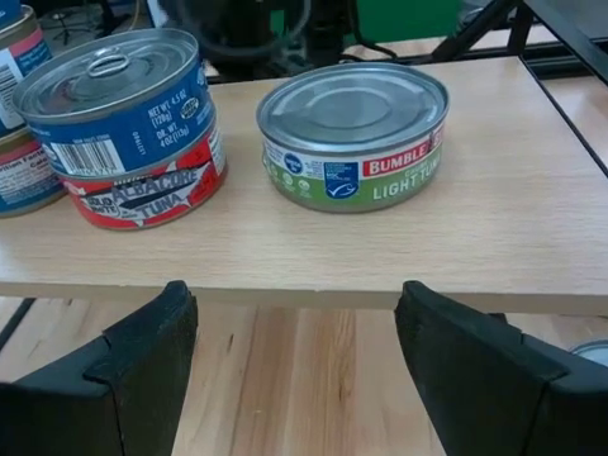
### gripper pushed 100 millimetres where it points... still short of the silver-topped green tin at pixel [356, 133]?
No

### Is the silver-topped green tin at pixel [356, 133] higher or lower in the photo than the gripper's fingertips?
Higher

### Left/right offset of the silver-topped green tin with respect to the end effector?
Right by 30 millimetres

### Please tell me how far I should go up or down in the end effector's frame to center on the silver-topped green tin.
Up by 36 millimetres

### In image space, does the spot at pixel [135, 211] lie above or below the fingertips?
Above

